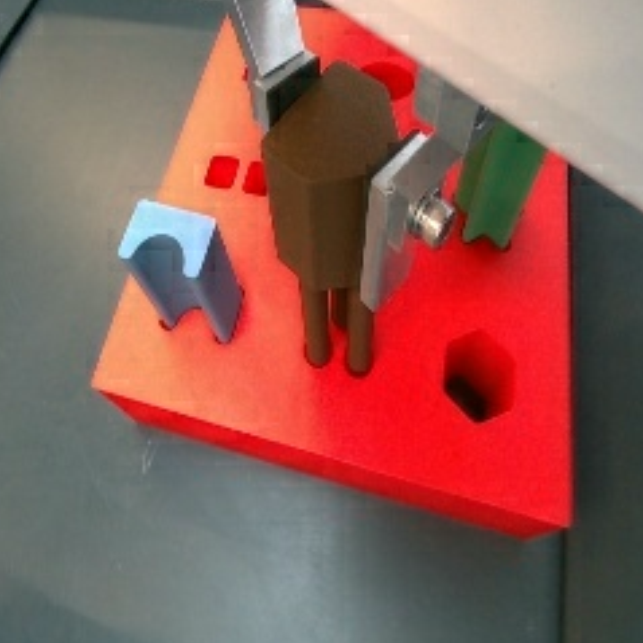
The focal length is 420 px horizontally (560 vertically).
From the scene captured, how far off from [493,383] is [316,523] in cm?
11.1

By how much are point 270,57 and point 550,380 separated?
0.16 m

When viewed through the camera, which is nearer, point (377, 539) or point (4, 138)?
point (377, 539)

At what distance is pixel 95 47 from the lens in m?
0.37

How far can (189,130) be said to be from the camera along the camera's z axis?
0.26 meters

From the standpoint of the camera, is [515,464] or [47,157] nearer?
[515,464]

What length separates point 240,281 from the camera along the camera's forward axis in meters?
0.23

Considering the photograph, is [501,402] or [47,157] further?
[47,157]

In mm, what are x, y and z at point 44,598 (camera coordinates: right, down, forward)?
(-152, 114, 227)

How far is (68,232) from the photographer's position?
0.31 m

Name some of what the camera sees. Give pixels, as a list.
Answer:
- blue block (181,267)

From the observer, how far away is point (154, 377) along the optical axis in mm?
211

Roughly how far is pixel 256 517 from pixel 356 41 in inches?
9.29

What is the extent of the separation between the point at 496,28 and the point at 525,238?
173 millimetres

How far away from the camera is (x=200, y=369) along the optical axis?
0.690 ft

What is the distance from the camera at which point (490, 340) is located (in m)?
0.21

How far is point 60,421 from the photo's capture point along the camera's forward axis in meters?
0.26

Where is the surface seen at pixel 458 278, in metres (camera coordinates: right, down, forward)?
(0.071, -0.017, 0.217)
